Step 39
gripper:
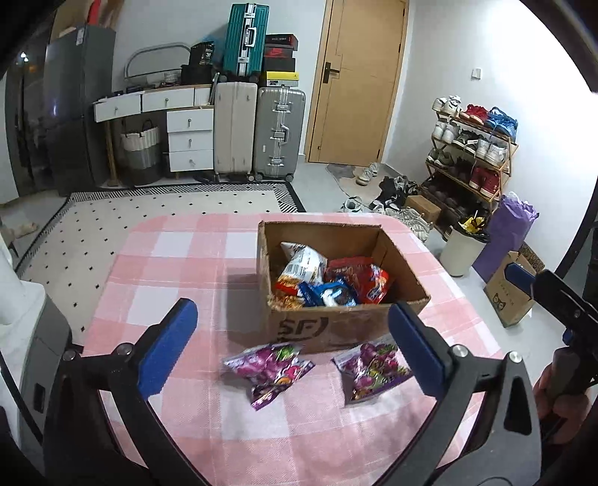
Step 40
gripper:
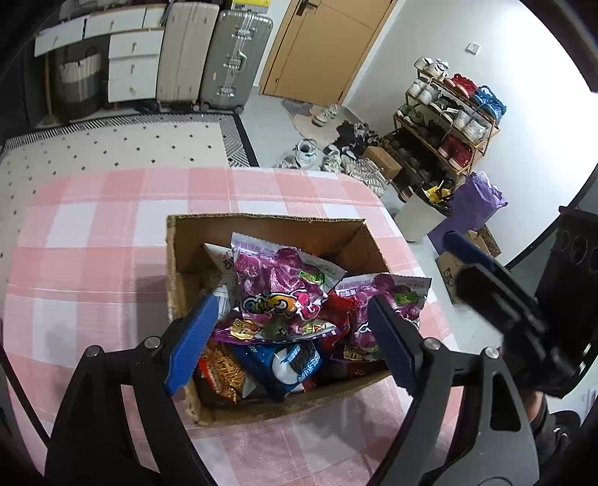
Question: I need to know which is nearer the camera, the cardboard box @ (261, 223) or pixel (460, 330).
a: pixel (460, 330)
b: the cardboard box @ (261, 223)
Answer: b

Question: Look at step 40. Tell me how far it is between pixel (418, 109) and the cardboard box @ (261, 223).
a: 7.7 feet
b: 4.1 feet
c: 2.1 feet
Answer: a

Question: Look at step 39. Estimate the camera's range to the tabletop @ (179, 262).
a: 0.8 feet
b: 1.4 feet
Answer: b

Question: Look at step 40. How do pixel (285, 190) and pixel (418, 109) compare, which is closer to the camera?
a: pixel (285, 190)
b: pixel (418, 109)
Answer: a

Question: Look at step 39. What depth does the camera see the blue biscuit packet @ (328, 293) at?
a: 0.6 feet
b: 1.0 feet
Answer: b

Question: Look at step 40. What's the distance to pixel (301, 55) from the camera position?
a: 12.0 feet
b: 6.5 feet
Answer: b

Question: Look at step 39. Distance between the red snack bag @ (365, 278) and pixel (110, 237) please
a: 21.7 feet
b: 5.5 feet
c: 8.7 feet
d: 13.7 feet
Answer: b

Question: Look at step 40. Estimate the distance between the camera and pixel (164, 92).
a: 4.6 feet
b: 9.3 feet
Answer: a

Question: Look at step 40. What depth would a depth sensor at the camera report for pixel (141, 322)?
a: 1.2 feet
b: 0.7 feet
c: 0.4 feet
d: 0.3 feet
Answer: b

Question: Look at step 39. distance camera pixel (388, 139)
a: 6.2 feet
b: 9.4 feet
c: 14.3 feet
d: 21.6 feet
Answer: b

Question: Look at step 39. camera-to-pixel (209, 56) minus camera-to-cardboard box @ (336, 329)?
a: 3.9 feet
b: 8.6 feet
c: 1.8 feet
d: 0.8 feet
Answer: a

